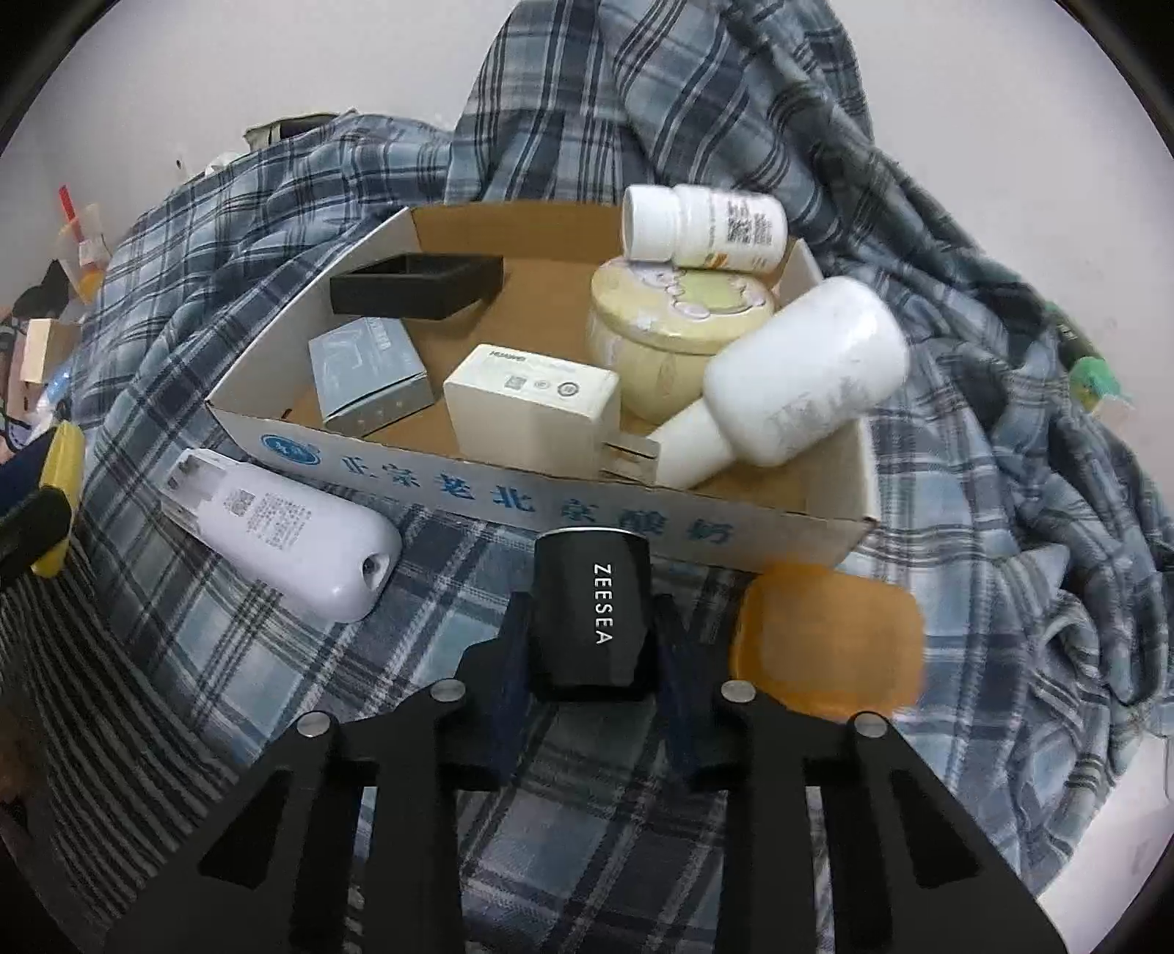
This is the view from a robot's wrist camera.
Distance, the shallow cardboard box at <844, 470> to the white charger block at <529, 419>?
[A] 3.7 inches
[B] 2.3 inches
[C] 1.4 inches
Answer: [A] 3.7 inches
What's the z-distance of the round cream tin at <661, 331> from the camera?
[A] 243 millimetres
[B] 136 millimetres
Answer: [B] 136 millimetres
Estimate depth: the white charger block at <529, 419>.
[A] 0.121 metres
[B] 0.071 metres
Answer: [A] 0.121 metres
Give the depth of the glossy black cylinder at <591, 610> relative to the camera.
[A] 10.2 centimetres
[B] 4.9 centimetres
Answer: [A] 10.2 centimetres
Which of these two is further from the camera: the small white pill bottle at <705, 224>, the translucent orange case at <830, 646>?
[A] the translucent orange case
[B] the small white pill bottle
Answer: [B] the small white pill bottle
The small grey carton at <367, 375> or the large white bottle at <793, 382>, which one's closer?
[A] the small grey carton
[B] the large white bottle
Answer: [B] the large white bottle
